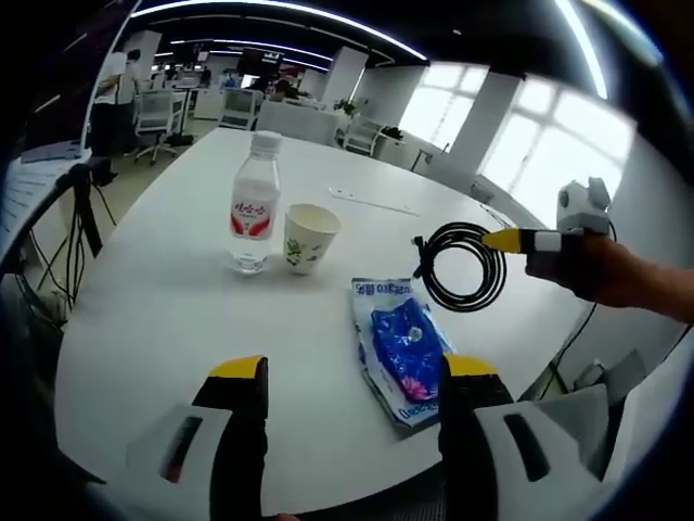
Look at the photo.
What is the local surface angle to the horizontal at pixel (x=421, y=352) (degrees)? 15
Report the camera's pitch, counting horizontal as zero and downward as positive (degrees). 36
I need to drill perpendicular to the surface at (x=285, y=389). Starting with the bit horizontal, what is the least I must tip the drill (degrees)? 90
